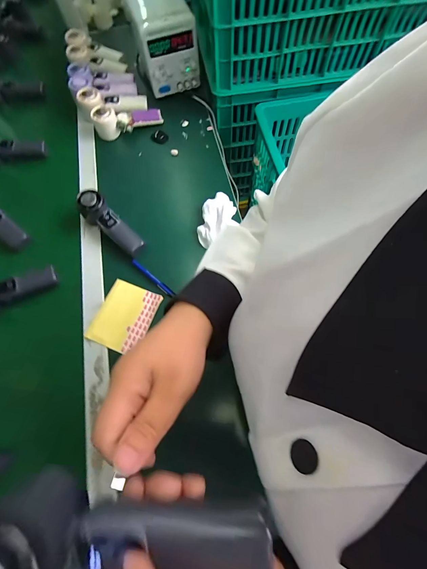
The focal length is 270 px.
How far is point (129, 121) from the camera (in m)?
0.63
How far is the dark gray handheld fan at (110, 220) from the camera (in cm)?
54.3
